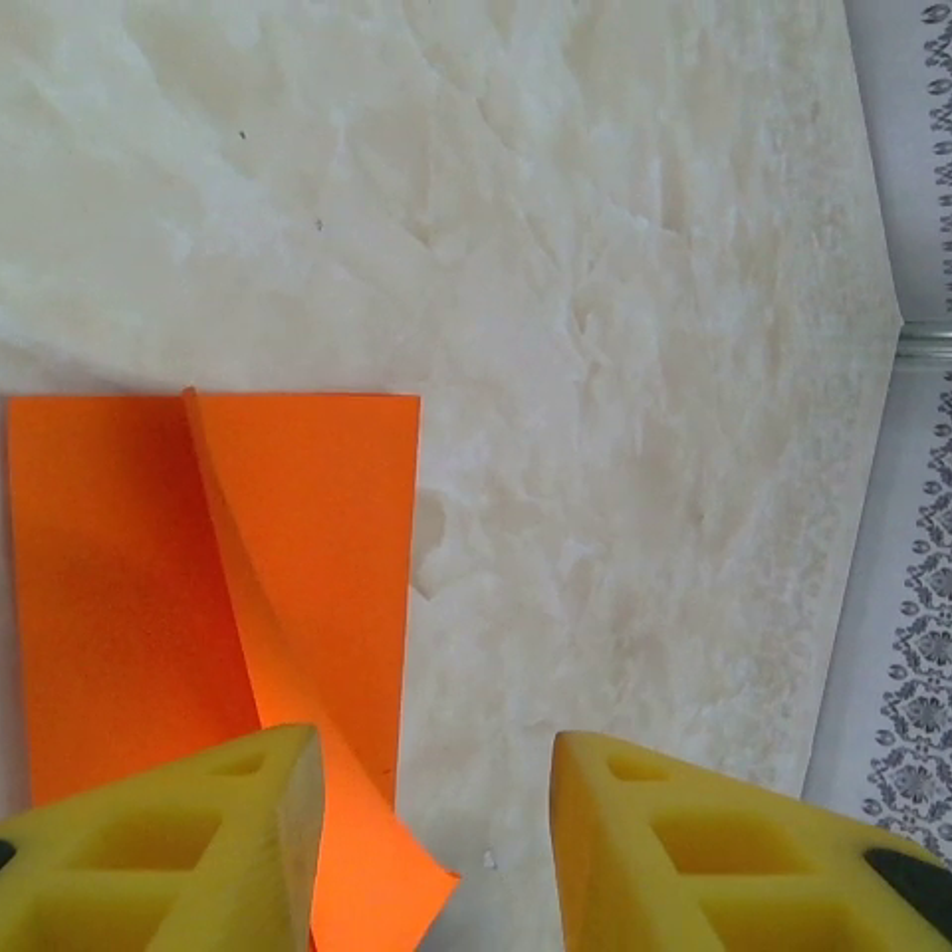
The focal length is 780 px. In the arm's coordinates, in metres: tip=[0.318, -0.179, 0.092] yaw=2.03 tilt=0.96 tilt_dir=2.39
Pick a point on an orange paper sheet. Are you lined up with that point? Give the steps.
Orange paper sheet: at (137, 669)
Going straight down, the gripper lands at: (93, 630)
Offset right in the picture ≈ 0.007 m
Offset up in the picture ≈ -0.010 m
Picture right, in the arm's axes = (cos(yaw), sin(yaw)) = (cos(2.03), sin(2.03)) = (-0.443, 0.896)
Picture up, in the arm's axes = (-sin(yaw), cos(yaw)) = (-0.896, -0.443)
Move = offset right × picture right + offset up × picture up = 0.007 × (-0.443, 0.896) + (-0.010) × (-0.896, -0.443) = (0.006, 0.011) m
New position = tip + move = (0.318, -0.179) + (0.006, 0.011) = (0.324, -0.168) m
Distance to move = √(0.006² + 0.011²) = 0.013 m
Lined up (within 0.02 m)? 0.013 < 0.02, so yes
